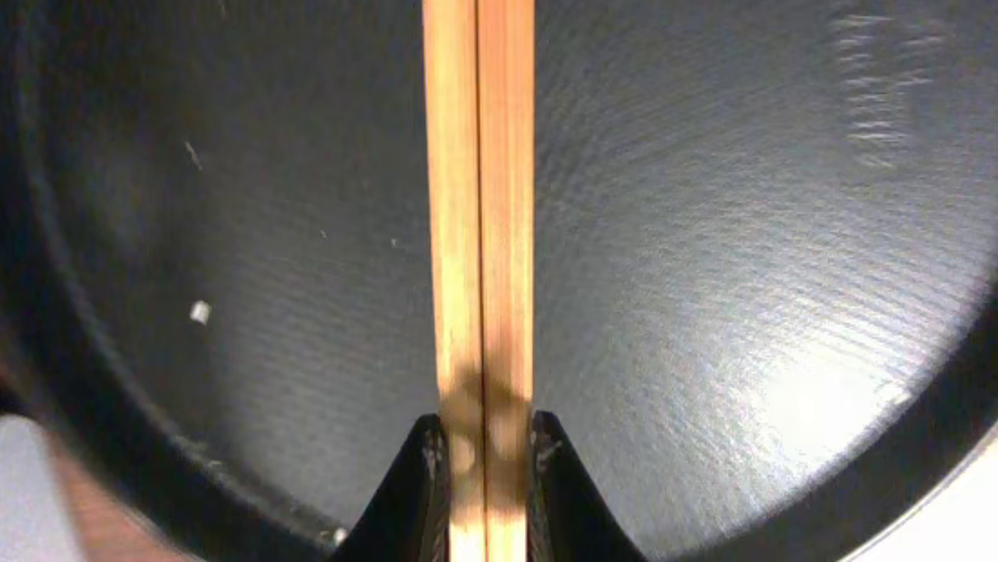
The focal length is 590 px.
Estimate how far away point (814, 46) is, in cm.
18.9
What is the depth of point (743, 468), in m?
0.222
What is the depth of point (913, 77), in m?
0.194
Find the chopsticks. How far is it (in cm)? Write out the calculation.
Location: (477, 147)
Edges: (431, 235), (533, 235)
Size in the image = 533 - 431 = 102 px
Physical size ≈ 1.6 cm
Depth = focal length * physical size / size in the image = 590 * 1.6 / 102 = 9.3 cm
